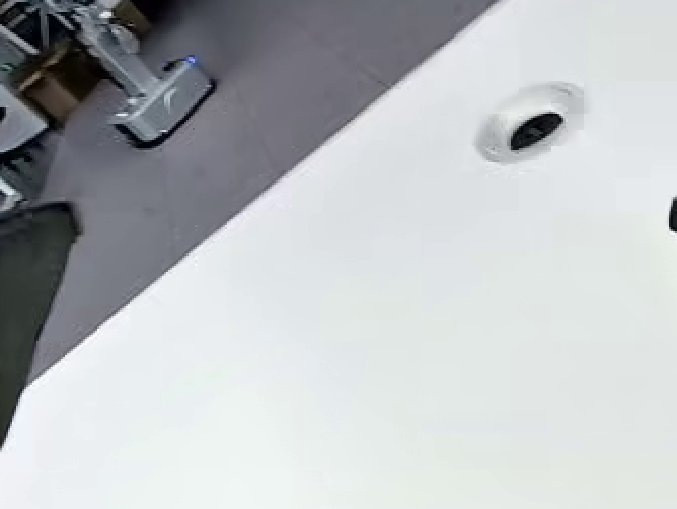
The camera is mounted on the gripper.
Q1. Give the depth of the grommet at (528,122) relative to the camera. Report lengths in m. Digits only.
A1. 0.319

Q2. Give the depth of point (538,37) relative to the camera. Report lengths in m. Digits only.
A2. 0.366

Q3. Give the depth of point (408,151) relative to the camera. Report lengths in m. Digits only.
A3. 0.373

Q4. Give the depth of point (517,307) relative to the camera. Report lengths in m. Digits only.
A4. 0.247

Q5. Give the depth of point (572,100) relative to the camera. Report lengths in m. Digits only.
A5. 0.307

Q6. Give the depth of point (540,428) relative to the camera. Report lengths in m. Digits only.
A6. 0.209

